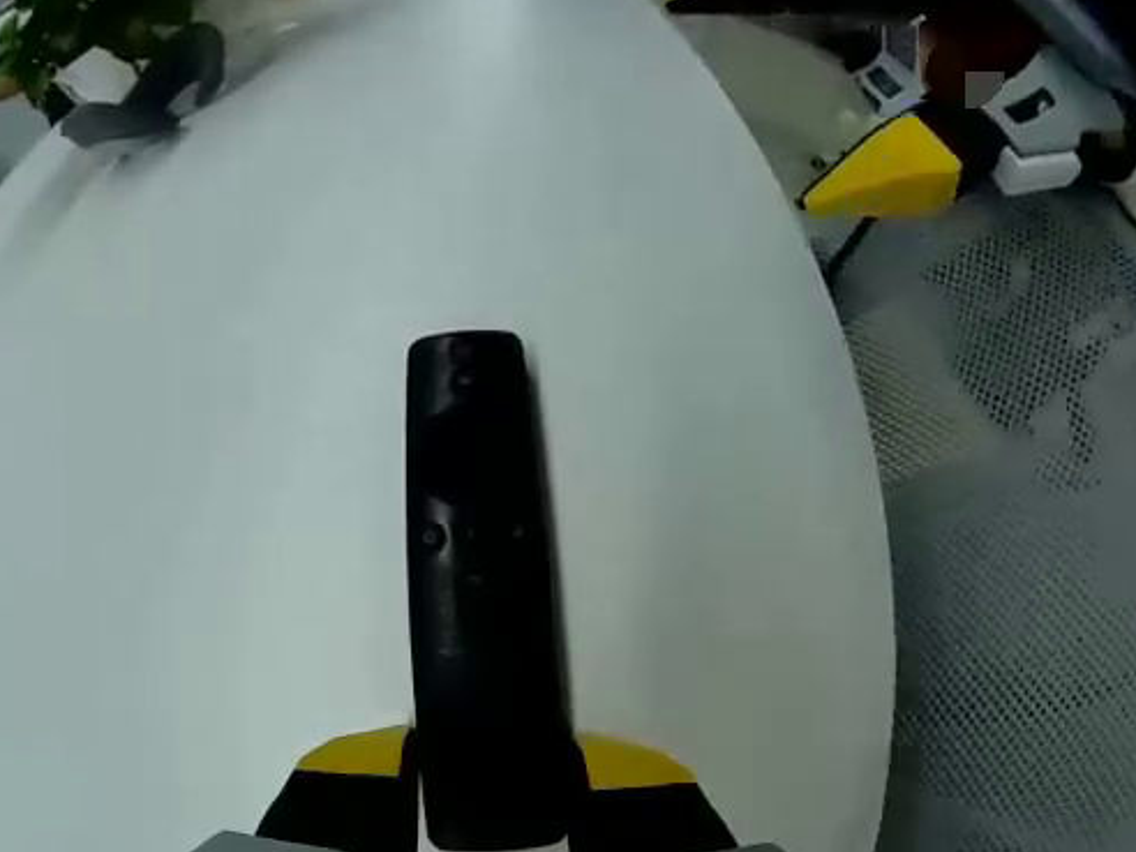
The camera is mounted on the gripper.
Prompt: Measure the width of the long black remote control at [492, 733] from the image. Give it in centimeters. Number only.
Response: 3.6

